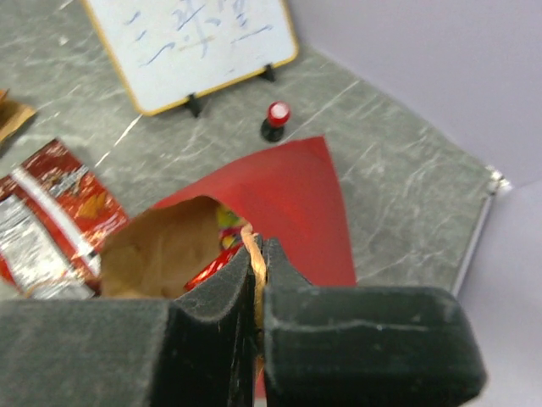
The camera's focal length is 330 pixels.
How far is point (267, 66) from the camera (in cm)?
57.3
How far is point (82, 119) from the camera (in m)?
0.521
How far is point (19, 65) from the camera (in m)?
0.523
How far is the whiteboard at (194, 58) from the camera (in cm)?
54.3
